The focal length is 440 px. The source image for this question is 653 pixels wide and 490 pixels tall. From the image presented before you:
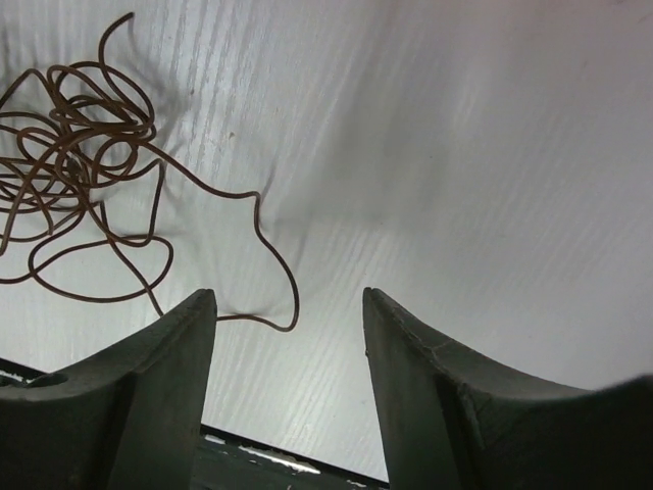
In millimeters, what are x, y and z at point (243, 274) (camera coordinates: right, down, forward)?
(-37, 13, 191)

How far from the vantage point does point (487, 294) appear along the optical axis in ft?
0.613

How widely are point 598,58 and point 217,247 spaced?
0.151m

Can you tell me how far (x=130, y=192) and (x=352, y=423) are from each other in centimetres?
15.6

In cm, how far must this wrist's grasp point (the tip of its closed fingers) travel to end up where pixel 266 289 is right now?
4.7

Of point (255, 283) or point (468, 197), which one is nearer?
point (468, 197)

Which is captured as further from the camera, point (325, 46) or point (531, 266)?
point (531, 266)

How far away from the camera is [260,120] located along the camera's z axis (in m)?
0.161

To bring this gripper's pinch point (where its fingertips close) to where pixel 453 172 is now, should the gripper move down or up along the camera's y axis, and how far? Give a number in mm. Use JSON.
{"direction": "up", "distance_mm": 44}

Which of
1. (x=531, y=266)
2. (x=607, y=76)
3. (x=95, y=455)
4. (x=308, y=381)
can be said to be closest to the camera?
(x=95, y=455)

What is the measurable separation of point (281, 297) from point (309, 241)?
3.1 cm

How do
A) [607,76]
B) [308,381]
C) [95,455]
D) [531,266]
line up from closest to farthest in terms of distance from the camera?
1. [95,455]
2. [607,76]
3. [531,266]
4. [308,381]

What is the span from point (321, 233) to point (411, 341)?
0.290 ft

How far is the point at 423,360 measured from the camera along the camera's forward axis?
8.7 cm

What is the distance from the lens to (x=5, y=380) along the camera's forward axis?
235 mm

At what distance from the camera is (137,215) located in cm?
18.2

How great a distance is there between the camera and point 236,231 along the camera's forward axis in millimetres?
182

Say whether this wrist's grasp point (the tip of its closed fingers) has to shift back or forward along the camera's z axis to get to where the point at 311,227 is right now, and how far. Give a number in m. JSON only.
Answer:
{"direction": "forward", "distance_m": 0.030}

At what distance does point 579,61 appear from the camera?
0.146 m

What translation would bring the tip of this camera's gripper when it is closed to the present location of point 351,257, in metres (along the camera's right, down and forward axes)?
(0.024, -0.012, 0.035)

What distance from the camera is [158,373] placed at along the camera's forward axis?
3.30 inches

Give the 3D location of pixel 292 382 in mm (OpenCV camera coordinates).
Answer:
(-17, 68, 218)

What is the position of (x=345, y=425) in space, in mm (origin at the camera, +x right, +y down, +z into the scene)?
(9, 93, 228)

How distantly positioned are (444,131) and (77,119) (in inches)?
5.30

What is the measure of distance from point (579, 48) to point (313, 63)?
84 millimetres

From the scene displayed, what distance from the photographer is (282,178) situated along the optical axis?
0.558 feet
